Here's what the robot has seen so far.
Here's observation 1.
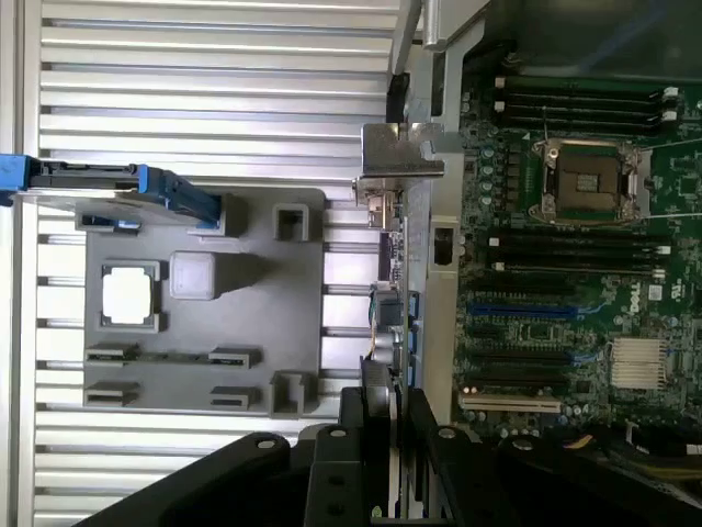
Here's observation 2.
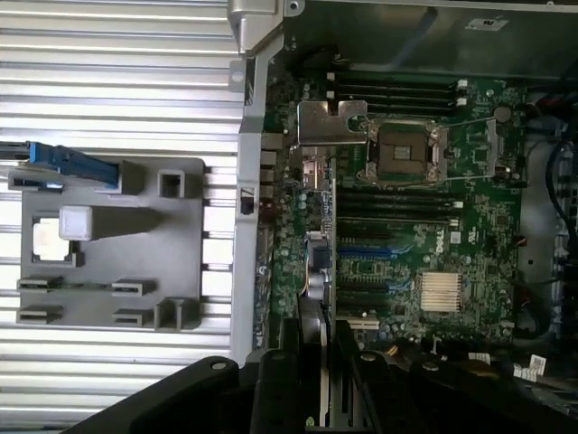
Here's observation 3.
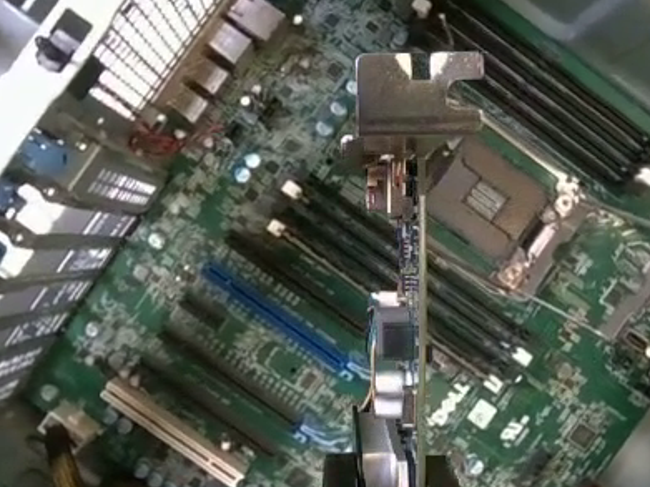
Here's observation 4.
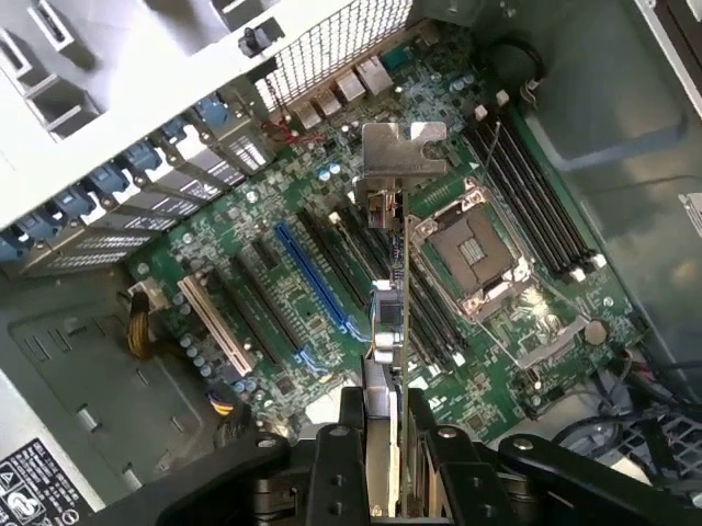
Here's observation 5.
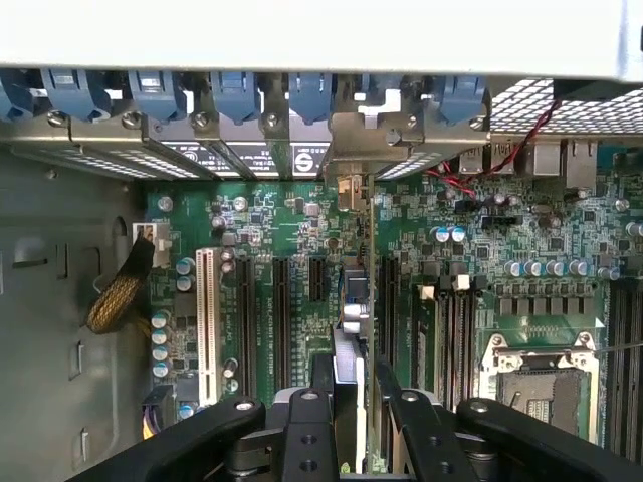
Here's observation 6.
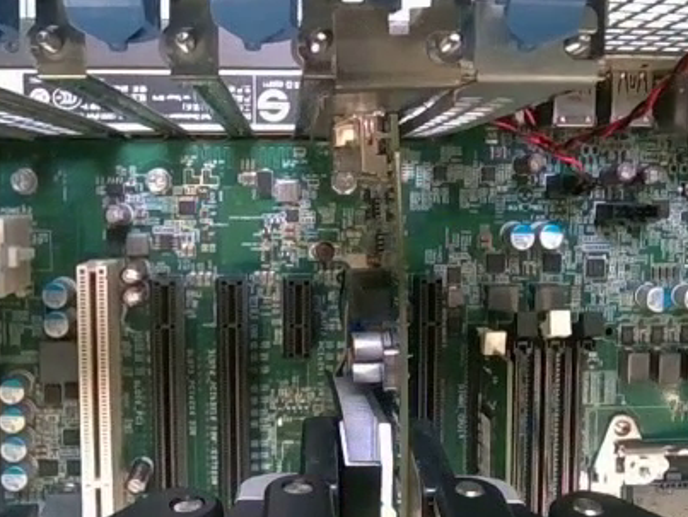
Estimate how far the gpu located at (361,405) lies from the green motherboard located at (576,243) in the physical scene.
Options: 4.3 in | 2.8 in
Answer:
4.3 in
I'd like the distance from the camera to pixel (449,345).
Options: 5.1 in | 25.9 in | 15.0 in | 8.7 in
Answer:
8.7 in
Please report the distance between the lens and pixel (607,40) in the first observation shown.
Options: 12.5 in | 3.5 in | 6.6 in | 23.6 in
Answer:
12.5 in
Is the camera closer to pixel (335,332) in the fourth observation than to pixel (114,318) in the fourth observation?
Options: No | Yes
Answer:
No
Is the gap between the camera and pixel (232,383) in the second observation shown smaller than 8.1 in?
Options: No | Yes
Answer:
Yes
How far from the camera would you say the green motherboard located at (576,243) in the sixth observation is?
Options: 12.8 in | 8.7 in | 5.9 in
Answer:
8.7 in
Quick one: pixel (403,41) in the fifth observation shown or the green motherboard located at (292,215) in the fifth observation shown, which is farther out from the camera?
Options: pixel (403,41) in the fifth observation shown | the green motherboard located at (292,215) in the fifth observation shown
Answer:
the green motherboard located at (292,215) in the fifth observation shown
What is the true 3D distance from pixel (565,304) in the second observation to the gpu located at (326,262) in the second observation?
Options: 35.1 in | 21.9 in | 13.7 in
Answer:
13.7 in
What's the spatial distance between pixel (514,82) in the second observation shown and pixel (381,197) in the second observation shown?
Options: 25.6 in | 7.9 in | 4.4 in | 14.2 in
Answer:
7.9 in
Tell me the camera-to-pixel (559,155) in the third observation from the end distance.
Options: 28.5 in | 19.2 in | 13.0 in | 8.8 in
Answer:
13.0 in
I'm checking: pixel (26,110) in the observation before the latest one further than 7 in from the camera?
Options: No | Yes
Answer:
No
